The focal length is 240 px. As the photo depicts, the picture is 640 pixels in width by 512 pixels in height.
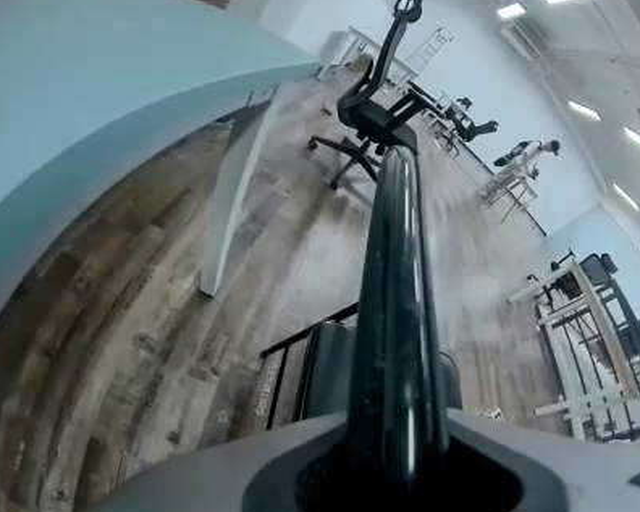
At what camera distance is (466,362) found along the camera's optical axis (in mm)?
1205

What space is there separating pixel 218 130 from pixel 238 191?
1.212 m

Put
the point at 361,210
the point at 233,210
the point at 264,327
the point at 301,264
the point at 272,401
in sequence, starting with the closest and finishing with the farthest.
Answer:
the point at 233,210
the point at 272,401
the point at 264,327
the point at 301,264
the point at 361,210

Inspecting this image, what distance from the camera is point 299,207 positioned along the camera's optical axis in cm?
136.9

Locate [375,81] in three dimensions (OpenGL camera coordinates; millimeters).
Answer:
(252, 1003, -1247)

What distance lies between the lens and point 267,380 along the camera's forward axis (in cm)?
77.6

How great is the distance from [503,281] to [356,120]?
2.278 meters

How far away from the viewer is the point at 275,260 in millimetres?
1095

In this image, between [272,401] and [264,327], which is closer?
[272,401]

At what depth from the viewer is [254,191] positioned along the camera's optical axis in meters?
1.294

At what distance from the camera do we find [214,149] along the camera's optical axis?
4.441 ft

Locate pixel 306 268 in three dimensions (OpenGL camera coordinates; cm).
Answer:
(-6.3, -5.8, -114.0)

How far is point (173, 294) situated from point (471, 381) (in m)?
1.532

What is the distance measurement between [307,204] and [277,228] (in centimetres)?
29.1

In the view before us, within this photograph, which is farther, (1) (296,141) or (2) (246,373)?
(1) (296,141)

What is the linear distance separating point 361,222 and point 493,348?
1365 mm

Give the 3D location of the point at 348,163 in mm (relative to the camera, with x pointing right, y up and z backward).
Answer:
(171, 631, -1649)

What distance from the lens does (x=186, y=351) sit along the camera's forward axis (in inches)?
29.00

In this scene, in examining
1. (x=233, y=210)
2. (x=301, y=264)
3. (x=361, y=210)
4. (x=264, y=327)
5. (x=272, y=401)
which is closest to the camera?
(x=233, y=210)

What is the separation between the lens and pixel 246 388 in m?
0.736

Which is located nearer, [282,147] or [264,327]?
[264,327]

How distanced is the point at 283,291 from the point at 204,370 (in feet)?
1.383

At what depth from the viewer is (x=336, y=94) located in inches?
118.10
